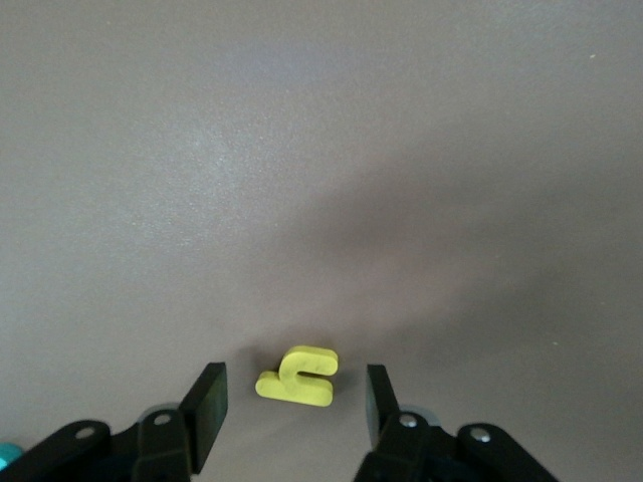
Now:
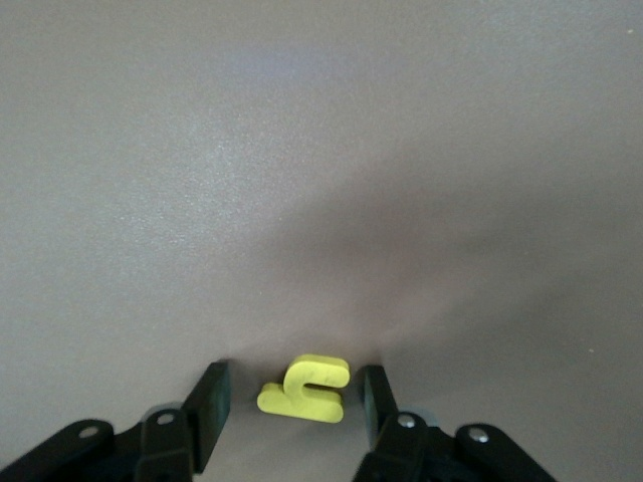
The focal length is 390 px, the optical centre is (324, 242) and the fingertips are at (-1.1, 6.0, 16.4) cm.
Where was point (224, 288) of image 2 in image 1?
[225, 287]
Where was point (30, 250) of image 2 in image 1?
[52, 252]
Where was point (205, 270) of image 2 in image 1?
[208, 270]
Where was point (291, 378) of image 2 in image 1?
[286, 367]
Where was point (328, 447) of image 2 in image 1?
[319, 428]
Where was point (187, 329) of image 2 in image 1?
[193, 323]
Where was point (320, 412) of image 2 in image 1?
[312, 397]
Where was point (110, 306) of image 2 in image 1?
[124, 302]
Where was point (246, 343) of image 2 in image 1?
[245, 336]
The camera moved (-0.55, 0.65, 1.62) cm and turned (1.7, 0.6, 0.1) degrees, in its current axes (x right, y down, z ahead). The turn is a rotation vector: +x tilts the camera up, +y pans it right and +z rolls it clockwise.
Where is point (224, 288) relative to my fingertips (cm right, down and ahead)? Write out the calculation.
Match in image 1: (225, 287)
Lens distortion: small
Corrected for the turn = (225, 287) rotated by (-1.7, -0.6, -0.1) degrees = (220, 299)
Shift in y = 299 − 288 = 11 px
Pixels from centre = 299 − 242 = 57 px
Depth = (focal length × move down − pixels from centre × move ahead) ÷ shift = (390 × 0.65 − 57 × 1.62) ÷ 11 = (253.5 − 92.34) ÷ 11 = 161.16 ÷ 11 = 14.7 cm
Right of the camera = (x − centre x) × depth ÷ focal length = (224 − 324) × 14.7 ÷ 390 = -3.8 cm
Down from the camera = (y − centre y) × depth ÷ focal length = (288 − 242) × 14.7 ÷ 390 = 1.7 cm
Offset = (right, down, depth) − fingertips = (-3.8, 1.7, 14.7) − (-1.1, 6.0, 16.4) = (-2.7, -4.3, -1.7) cm
Would the fingertips close on that exact spot? no
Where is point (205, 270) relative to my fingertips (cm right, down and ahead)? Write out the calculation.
Match in image 1: (208, 270)
Lens distortion: small
Corrected for the turn = (208, 270) rotated by (-1.7, -0.6, -0.1) degrees = (203, 282)
Shift in y = 282 − 270 = 12 px
Pixels from centre = 282 − 242 = 40 px
Depth = (focal length × move down − pixels from centre × move ahead) ÷ shift = (390 × 0.65 − 40 × 1.62) ÷ 12 = (253.5 − 64.8) ÷ 12 = 188.7 ÷ 12 = 15.7 cm
Right of the camera = (x − centre x) × depth ÷ focal length = (205 − 324) × 15.7 ÷ 390 = -4.8 cm
Down from the camera = (y − centre y) × depth ÷ focal length = (270 − 242) × 15.7 ÷ 390 = 1.1 cm
Offset = (right, down, depth) − fingertips = (-4.8, 1.1, 15.7) − (-1.1, 6.0, 16.4) = (-3.7, -4.9, -0.7) cm
Would the fingertips close on that exact spot? no
